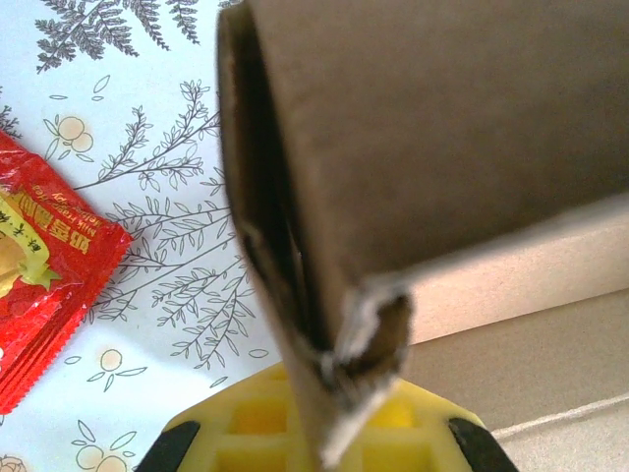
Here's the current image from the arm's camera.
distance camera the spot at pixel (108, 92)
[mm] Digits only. 157
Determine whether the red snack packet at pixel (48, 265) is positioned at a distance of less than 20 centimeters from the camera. Yes
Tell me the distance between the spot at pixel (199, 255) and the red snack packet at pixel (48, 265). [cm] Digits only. 5.4
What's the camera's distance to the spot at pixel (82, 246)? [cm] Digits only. 14.1
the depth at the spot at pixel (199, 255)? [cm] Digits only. 15.4
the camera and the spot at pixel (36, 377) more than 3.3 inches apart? Yes
